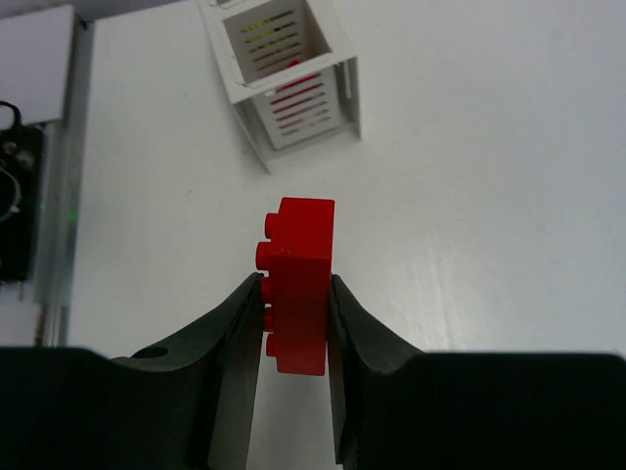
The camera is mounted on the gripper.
Find the difference in distance from the camera, the white container at [290, 80] versus the red lego at [298, 245].
Close to 18.4cm.

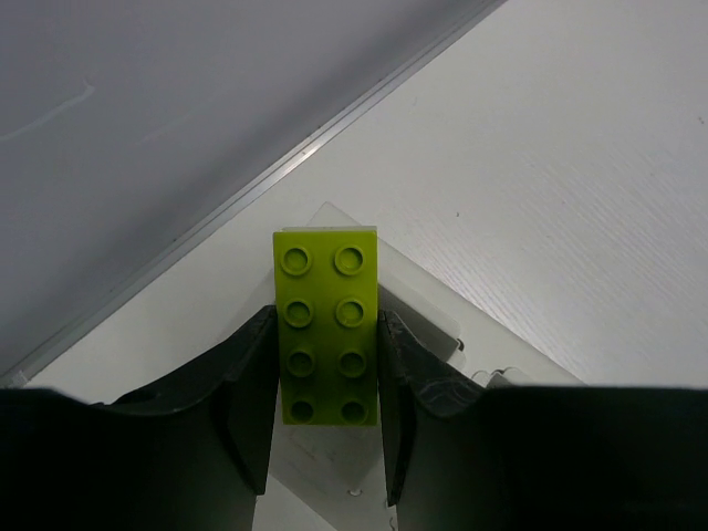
Find the difference in distance from the camera, the spot at [277, 216] versus the white container at [426, 299].
Close to 14.8cm.

